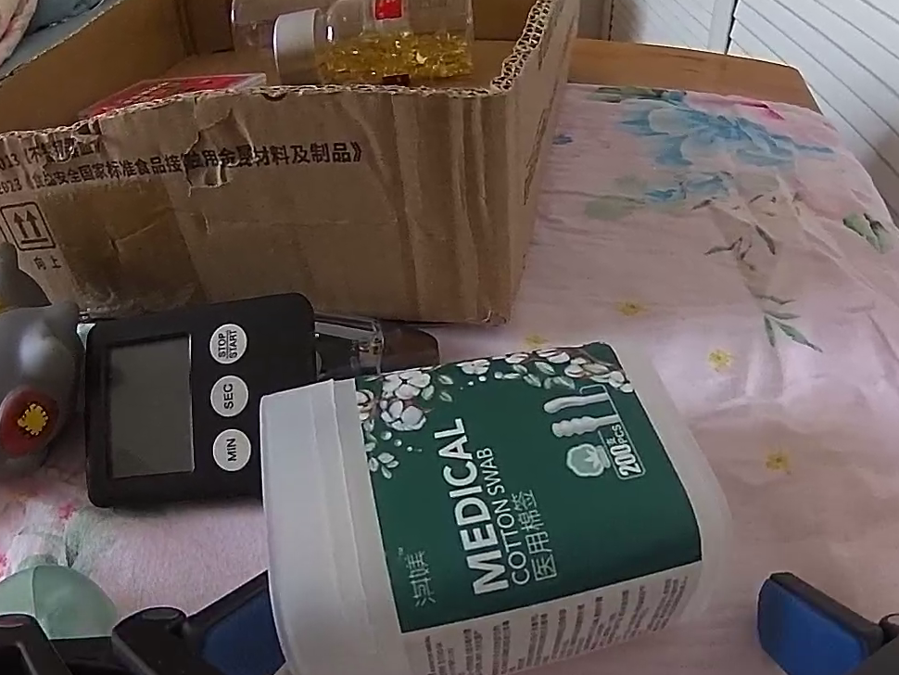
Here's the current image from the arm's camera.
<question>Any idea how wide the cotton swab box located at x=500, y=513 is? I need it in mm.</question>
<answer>81</answer>
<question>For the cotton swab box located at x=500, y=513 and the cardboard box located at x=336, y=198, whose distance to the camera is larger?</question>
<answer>cardboard box</answer>
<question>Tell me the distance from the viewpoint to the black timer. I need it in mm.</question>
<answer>164</answer>
